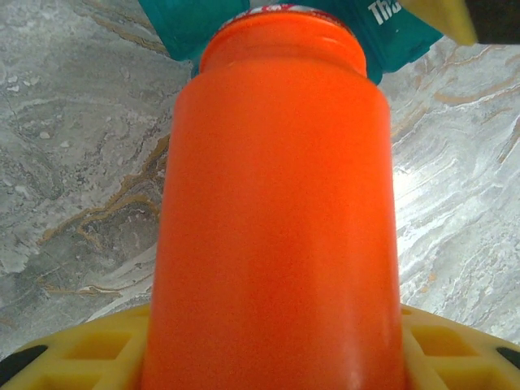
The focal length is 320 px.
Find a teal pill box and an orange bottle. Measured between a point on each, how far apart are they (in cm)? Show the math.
Teal pill box: at (179, 24), depth ≈ 8.5 cm
Orange bottle: at (276, 203), depth ≈ 5.3 cm
Difference across the image ≈ 5.3 cm
Depth difference = 8.5 − 5.3 = 3.2 cm
Straight-line distance = √(difference across the image² + depth difference²) = √(5.3² + 3.2²) = 6.2 cm
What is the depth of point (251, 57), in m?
0.065
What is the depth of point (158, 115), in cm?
11.8
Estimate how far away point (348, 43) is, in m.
0.071
